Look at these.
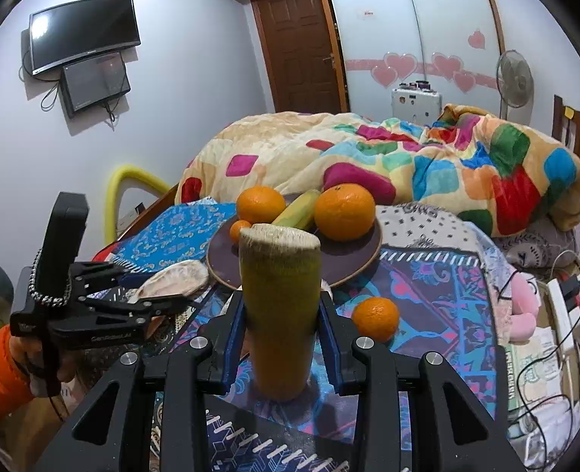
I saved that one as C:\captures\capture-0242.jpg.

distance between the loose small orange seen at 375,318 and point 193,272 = 185mm.
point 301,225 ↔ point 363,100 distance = 1929mm.
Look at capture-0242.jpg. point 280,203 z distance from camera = 282mm.
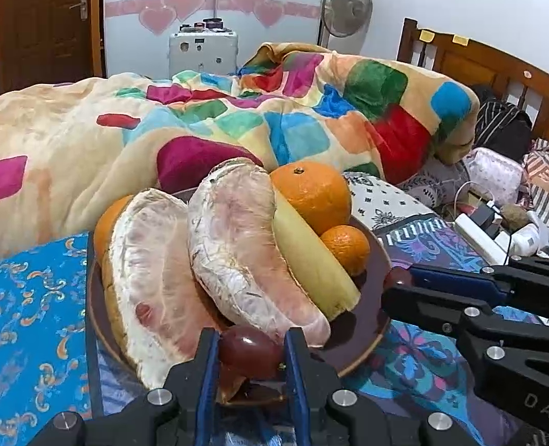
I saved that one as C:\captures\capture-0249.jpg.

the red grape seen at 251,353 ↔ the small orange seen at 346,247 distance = 99mm.
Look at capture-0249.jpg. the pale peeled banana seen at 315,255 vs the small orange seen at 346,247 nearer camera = The pale peeled banana.
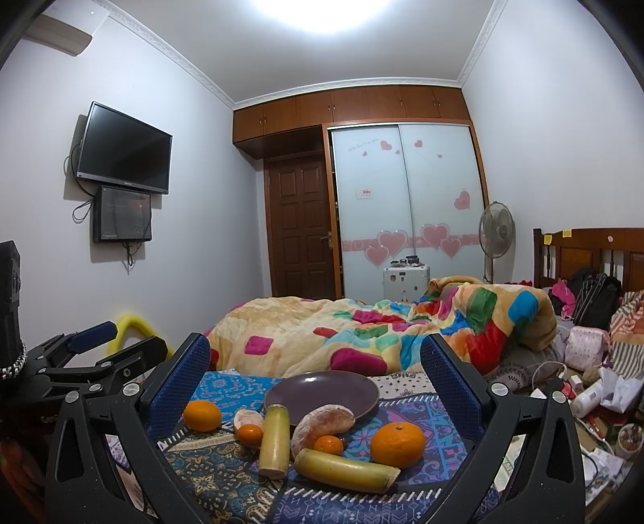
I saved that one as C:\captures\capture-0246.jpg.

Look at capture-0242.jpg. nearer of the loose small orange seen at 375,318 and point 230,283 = The loose small orange seen at 375,318.
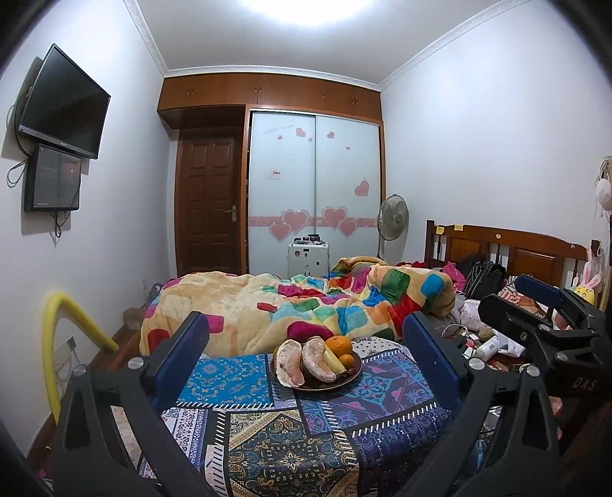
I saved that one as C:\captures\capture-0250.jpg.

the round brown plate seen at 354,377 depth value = 394mm.
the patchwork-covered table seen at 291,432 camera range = 278mm.
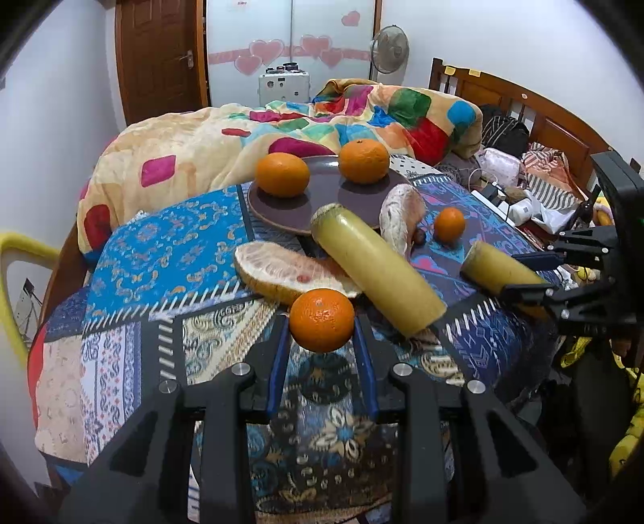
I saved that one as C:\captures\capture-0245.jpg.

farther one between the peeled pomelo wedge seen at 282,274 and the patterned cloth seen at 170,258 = The patterned cloth.
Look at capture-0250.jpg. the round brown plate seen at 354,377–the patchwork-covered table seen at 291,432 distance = 167mm.
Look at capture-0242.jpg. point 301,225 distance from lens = 250mm.
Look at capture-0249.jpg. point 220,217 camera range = 146mm.
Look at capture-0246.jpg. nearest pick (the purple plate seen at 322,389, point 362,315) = The purple plate seen at 322,389.
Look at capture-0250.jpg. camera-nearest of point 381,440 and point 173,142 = Point 381,440.
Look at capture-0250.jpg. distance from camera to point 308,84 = 2160mm.
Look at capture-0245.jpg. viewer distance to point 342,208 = 183mm.
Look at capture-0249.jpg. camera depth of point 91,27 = 1331mm.
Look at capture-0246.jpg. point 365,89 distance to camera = 2049mm.
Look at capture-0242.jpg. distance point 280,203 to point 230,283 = 119mm.
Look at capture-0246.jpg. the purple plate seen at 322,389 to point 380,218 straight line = 1971mm.
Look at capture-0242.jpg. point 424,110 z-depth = 1243mm.
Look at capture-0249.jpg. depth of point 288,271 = 150mm.
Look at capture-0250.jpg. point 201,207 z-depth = 2682mm.
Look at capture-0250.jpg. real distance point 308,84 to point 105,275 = 2642mm.
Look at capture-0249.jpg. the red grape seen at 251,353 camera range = 106mm.
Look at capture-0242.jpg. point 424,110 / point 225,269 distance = 1661mm.
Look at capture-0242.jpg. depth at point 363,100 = 1684mm.
